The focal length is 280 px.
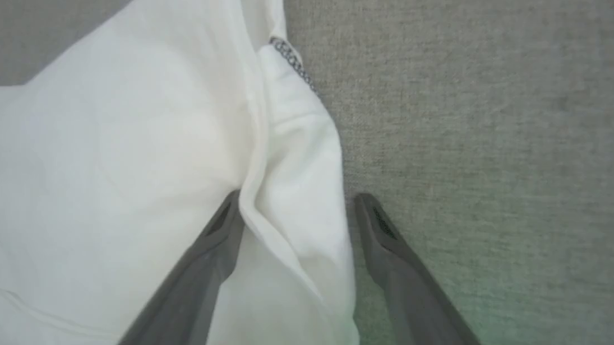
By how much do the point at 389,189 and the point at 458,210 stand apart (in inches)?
0.91

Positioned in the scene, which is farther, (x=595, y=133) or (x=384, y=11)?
(x=384, y=11)

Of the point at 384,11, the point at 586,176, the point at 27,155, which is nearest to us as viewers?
the point at 586,176

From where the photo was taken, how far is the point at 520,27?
9.5cm

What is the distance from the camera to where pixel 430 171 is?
0.10 metres

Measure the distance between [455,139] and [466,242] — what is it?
3.5cm

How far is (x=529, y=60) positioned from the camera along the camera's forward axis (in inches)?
3.68

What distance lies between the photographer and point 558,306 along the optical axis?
86mm

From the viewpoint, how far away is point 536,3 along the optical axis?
9.4 cm

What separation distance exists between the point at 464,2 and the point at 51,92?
0.20m

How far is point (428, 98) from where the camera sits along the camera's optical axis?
3.97 inches

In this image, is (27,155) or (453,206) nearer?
(453,206)

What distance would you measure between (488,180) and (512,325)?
47 millimetres

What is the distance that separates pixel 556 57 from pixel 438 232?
69mm

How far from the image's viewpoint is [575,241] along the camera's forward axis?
8.6cm

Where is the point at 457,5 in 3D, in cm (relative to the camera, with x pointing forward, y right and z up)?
(10.1, 5.4, 6.0)

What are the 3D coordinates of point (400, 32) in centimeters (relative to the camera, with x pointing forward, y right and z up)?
(10.5, 3.5, 5.3)

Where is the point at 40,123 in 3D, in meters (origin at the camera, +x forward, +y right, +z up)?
(0.138, -0.146, 0.027)

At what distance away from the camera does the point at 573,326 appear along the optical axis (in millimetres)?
84

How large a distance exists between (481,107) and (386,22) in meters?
0.05

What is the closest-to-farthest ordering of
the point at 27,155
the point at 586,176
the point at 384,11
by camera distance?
1. the point at 586,176
2. the point at 384,11
3. the point at 27,155

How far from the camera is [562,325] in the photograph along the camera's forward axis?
0.09 metres
